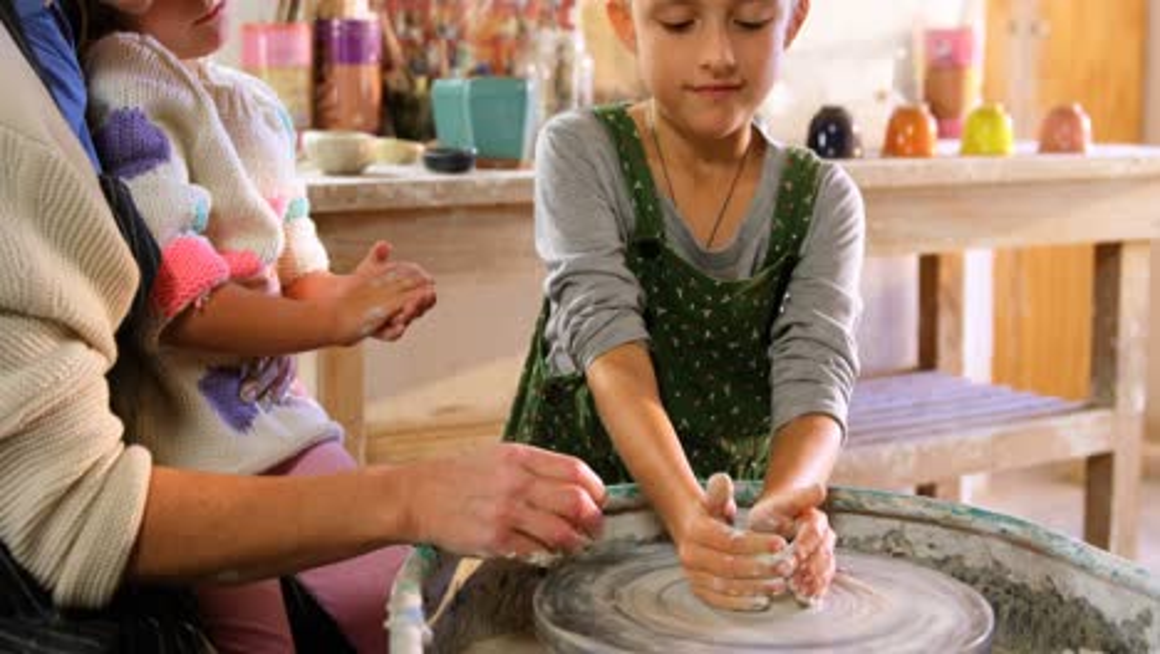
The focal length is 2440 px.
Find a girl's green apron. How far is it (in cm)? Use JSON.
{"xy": [682, 335], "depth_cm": 235.1}
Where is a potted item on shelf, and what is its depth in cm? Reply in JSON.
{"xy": [487, 117], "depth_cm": 312.9}
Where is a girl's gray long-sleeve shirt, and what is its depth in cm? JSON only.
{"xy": [620, 298], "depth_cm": 226.3}
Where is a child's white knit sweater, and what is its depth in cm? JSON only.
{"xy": [206, 244], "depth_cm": 199.5}
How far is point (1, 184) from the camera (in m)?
1.717
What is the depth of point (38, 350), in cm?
171.2
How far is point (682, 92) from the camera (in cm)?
225.1
